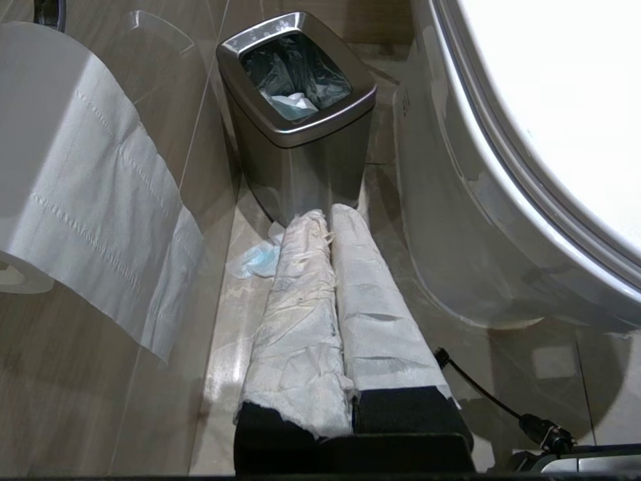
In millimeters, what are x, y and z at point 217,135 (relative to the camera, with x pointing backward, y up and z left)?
(-702, 173, 170)

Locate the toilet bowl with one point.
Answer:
(457, 221)

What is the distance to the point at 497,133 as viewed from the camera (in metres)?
0.38

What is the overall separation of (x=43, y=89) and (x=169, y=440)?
0.49 m

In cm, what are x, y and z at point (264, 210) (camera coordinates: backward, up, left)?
(-82.5, 5.7, 10.9)

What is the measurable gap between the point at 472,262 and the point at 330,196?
0.29m

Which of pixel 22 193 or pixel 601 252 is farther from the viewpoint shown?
pixel 601 252

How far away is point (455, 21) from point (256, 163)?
0.38m

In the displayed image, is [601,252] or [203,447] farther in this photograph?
[203,447]

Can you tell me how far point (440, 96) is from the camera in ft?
1.48

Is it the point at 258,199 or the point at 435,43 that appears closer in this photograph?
the point at 435,43

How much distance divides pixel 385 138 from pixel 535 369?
527 millimetres

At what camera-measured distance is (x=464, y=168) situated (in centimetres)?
42.0

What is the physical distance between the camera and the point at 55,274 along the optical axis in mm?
174

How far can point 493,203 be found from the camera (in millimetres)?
394

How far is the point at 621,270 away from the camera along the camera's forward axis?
33.9 cm

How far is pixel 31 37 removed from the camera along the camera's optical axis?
17.8 cm

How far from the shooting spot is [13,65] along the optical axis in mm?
172
